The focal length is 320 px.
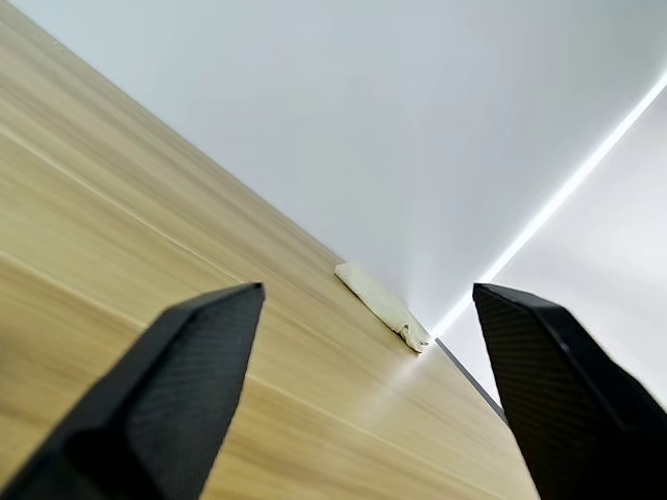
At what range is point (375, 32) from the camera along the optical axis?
555mm

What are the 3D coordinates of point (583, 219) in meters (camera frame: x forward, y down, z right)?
(0.819, -0.126, 0.645)

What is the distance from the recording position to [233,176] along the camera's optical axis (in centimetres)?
59.9

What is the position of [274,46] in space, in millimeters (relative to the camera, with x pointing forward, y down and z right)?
(523, -366, -98)

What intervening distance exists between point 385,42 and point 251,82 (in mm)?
249

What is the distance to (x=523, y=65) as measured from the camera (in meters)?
0.662

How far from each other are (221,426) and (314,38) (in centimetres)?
62.3

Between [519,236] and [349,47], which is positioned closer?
[349,47]

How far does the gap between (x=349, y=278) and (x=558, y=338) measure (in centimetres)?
51.6

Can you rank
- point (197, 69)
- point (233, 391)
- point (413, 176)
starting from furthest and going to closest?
1. point (413, 176)
2. point (197, 69)
3. point (233, 391)

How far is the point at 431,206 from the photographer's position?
2.439 ft

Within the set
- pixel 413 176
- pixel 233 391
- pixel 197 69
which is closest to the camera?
pixel 233 391

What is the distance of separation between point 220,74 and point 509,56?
1.868ft

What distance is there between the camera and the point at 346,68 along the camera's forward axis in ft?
1.854

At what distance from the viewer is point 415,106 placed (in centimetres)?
63.1

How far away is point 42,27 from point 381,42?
527mm

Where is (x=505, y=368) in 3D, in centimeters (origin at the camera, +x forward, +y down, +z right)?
(8.0, 2.5, 4.3)

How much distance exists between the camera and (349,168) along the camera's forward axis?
25.39 inches

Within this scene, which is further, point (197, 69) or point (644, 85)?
point (644, 85)

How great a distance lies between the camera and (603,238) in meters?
0.782

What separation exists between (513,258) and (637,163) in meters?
0.370

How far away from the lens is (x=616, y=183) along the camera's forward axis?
31.54 inches

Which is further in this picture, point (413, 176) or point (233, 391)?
point (413, 176)
